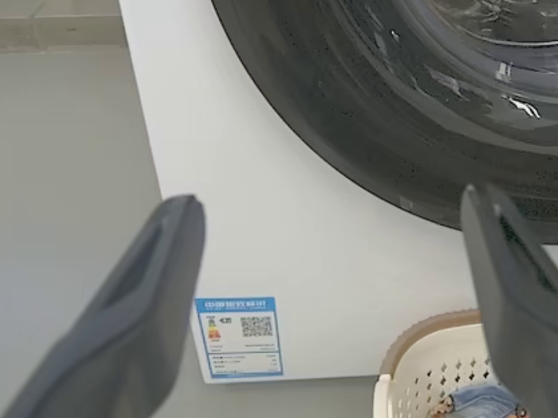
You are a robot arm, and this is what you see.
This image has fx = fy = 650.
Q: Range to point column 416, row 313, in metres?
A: The camera is 0.538 metres from point column 416, row 313.
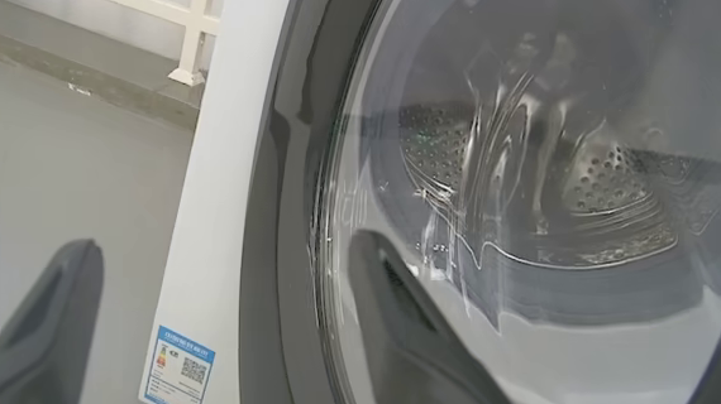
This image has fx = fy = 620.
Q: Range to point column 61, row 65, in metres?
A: The camera is 1.173 metres from point column 61, row 65.
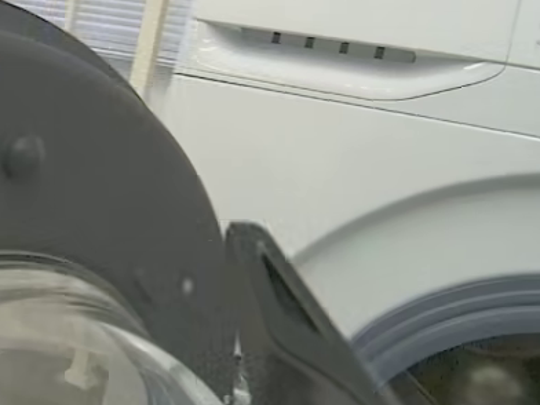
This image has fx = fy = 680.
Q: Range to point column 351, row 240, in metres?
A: The camera is 0.421 metres from point column 351, row 240.
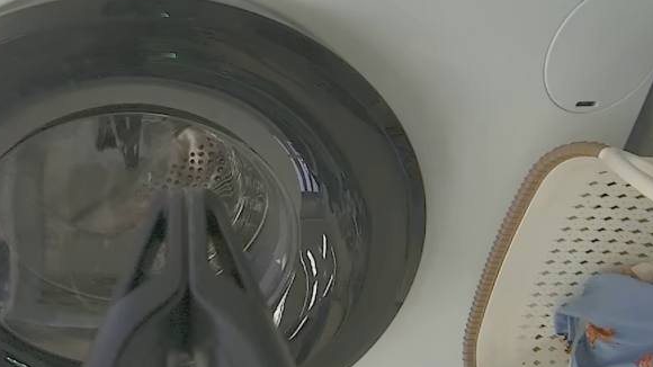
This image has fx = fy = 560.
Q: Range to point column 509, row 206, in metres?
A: The camera is 0.516 metres from point column 509, row 206.
